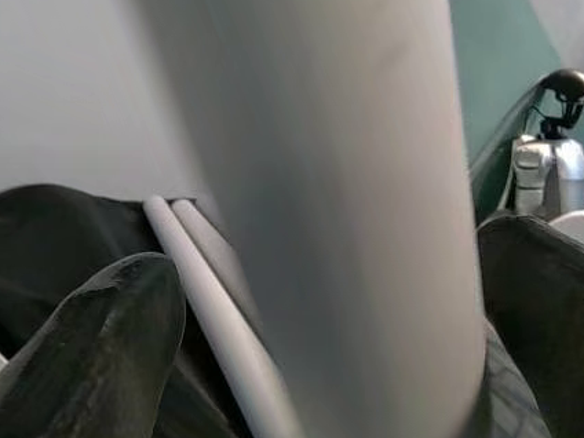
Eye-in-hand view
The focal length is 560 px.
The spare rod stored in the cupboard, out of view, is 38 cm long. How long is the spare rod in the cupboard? 38 cm
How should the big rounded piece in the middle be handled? Grip its sides firmly and move it slowly.
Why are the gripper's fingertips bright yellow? They aren't yellow; they're black.
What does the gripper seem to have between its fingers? A thick, smooth grey post
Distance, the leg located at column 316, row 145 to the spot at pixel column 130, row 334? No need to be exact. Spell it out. Three centimetres.
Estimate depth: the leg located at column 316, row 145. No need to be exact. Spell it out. Seven centimetres.
